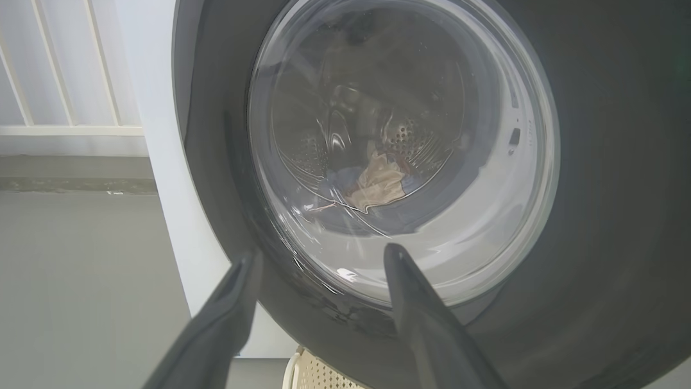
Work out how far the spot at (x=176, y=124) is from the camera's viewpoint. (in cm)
About 39.4 cm.
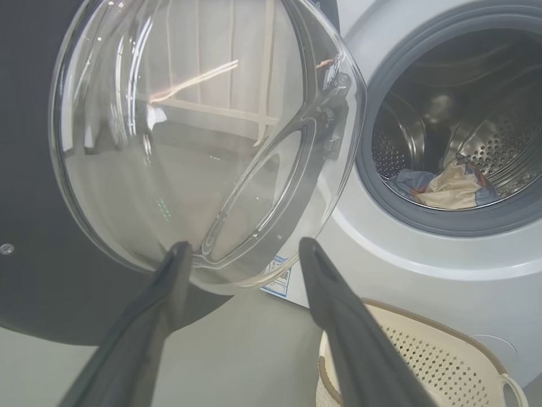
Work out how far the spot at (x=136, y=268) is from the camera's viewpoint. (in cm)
About 22.0 cm.
